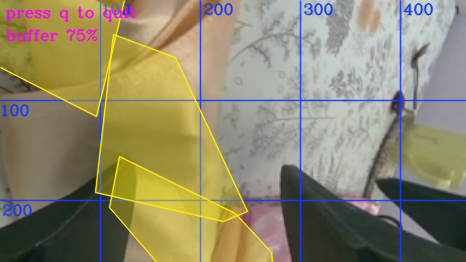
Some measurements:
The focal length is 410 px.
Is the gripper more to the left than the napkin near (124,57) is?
No.
